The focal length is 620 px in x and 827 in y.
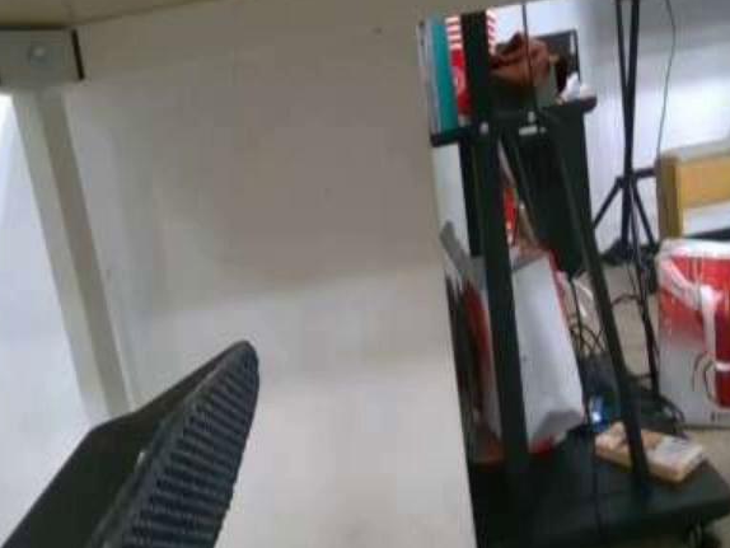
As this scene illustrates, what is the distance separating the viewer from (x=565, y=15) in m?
2.613

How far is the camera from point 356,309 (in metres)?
0.850

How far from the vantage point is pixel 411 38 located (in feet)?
2.613

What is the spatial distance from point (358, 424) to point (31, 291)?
45.2 centimetres

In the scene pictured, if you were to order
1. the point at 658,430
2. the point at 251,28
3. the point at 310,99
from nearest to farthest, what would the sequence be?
the point at 251,28 → the point at 310,99 → the point at 658,430

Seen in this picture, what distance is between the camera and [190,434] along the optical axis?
0.092m

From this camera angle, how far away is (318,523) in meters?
0.897

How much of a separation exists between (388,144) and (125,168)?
0.338 metres

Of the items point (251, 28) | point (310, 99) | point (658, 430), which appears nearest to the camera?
point (251, 28)

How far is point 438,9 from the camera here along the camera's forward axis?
0.683m

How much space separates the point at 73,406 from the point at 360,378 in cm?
39.5

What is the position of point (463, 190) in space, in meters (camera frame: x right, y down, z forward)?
(0.188, -0.116, 1.145)

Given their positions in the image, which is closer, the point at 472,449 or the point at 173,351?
the point at 173,351

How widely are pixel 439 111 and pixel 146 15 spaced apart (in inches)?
17.36

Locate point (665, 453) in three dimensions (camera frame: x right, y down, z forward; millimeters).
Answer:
(520, 233, 1002)

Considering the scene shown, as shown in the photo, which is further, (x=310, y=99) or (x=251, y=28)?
(x=310, y=99)

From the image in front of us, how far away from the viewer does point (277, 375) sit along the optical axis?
34.27 inches

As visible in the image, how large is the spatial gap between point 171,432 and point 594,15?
285.4 cm

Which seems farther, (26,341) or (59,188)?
(26,341)

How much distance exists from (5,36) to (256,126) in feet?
0.877

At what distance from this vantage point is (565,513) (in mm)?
972

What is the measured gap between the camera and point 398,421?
0.868 m

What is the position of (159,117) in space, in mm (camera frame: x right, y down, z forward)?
(-254, -148, 834)
